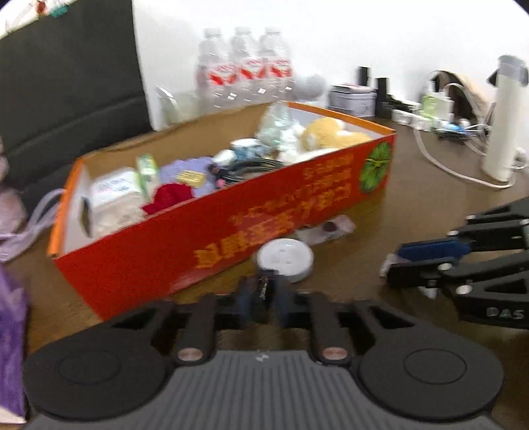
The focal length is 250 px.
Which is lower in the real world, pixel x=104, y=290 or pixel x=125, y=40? pixel x=104, y=290
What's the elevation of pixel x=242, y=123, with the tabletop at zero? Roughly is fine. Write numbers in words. four centimetres
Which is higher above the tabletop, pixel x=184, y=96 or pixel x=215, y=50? pixel x=215, y=50
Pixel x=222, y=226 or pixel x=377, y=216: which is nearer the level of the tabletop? pixel x=377, y=216
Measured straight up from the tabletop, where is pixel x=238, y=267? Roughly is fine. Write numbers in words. zero centimetres
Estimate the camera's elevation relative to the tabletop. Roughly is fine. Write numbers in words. fourteen centimetres
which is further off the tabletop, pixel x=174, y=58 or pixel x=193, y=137 pixel x=174, y=58
